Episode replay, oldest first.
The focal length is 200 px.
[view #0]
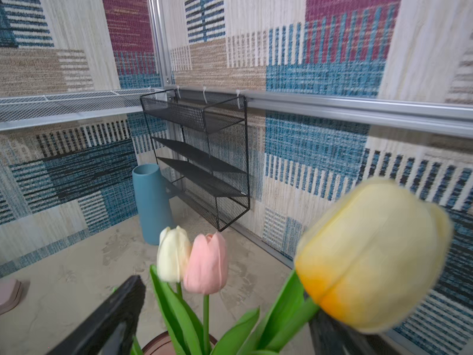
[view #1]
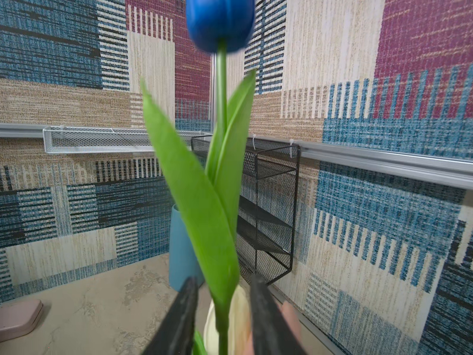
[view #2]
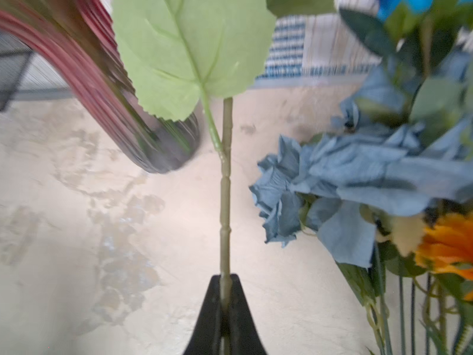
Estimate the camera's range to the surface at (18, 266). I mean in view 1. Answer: I'd estimate 514 mm.
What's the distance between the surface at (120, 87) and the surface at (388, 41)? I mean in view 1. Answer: Close to 631 mm.
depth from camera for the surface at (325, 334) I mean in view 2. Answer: Looks like 186 mm.
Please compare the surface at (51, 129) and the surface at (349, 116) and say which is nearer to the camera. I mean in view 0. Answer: The surface at (349, 116) is in front.
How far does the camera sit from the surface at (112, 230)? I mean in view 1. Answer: The surface at (112, 230) sits about 637 mm away.
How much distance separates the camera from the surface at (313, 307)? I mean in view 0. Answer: Approximately 87 mm.
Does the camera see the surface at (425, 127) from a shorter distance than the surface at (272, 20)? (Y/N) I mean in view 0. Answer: Y
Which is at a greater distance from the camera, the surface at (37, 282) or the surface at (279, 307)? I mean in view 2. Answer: The surface at (37, 282), I'd say.
